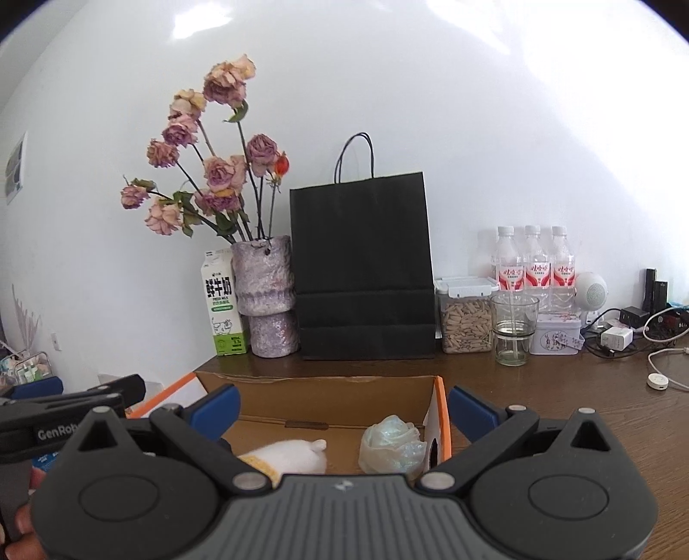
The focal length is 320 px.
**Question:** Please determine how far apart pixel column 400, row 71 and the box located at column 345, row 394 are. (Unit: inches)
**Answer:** 25.4 inches

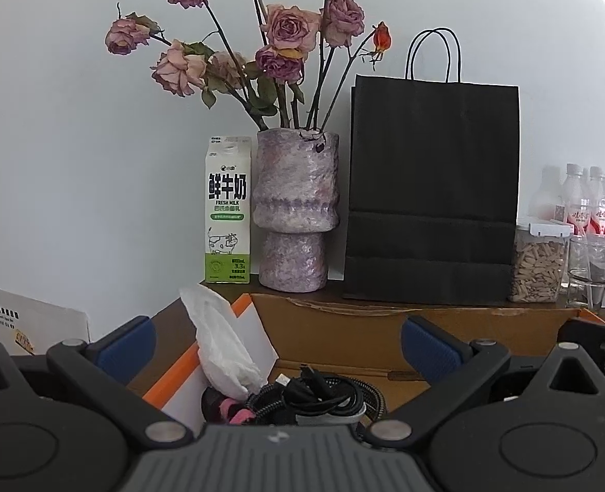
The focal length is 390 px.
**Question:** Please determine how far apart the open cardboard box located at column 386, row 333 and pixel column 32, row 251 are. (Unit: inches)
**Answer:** 34.2 inches

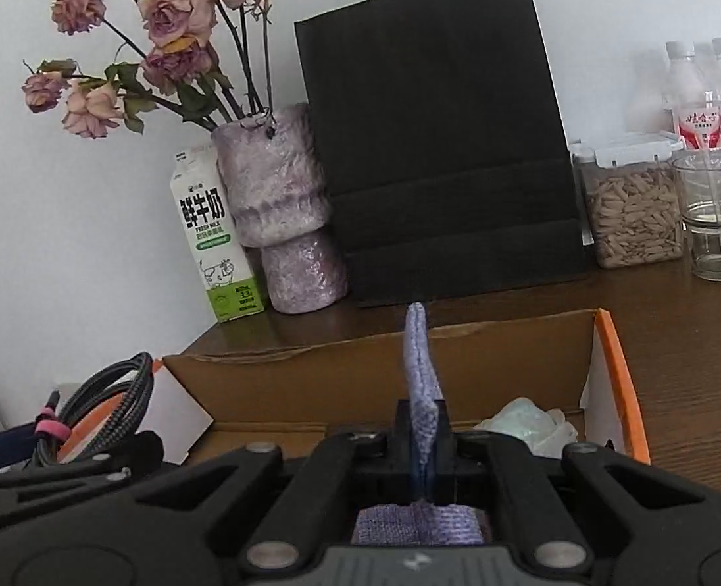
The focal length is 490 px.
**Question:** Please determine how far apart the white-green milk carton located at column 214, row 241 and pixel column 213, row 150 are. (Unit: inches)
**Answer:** 4.6 inches

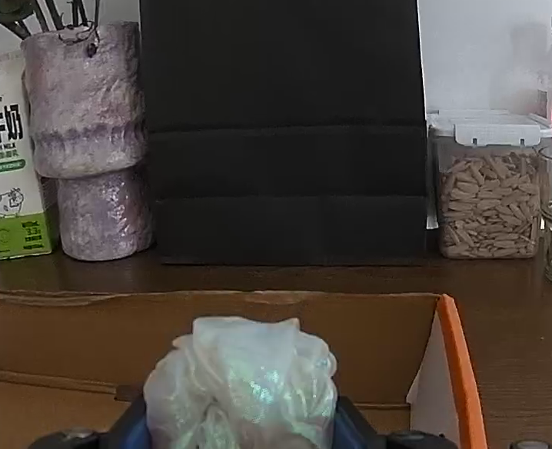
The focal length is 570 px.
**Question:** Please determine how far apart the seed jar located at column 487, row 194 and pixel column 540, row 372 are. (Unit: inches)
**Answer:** 7.9 inches

